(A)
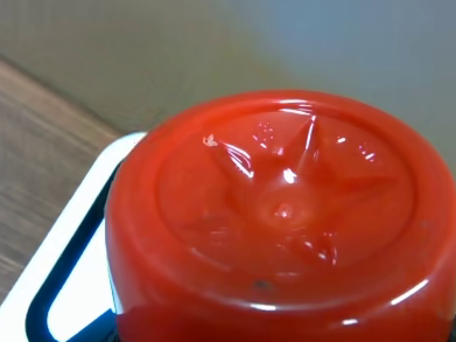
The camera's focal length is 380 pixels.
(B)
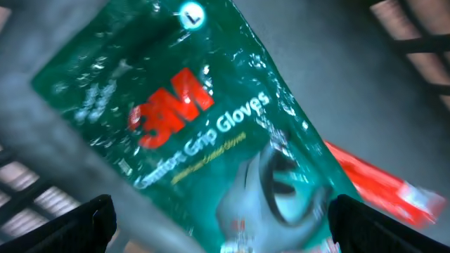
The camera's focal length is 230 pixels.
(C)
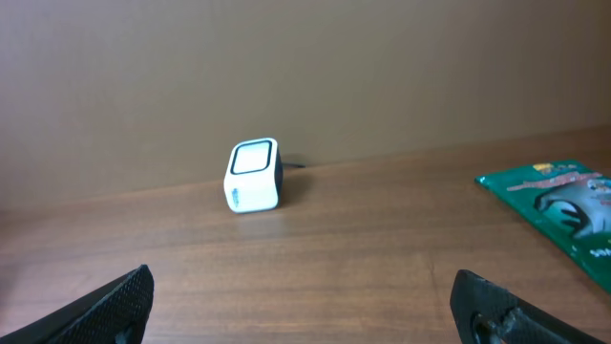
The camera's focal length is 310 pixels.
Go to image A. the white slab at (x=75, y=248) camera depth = 14.2cm
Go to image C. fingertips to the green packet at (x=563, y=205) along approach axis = 24.1cm
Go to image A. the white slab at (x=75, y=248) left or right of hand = Left
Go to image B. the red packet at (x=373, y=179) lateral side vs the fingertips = Right
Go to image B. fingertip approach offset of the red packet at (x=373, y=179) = 7.1cm
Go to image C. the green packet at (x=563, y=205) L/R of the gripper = Right
